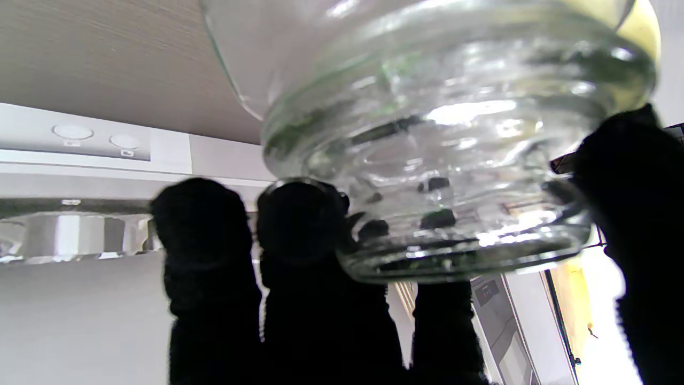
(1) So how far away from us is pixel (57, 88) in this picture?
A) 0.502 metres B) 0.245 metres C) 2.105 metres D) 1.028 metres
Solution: B
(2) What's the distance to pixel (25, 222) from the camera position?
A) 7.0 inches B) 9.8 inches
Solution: B
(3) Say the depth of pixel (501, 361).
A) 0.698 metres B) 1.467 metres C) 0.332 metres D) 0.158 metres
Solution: A
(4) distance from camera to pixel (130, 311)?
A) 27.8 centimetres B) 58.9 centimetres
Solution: A
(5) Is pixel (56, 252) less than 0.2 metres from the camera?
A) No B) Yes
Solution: A
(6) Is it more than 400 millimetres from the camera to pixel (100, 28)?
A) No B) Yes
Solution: A
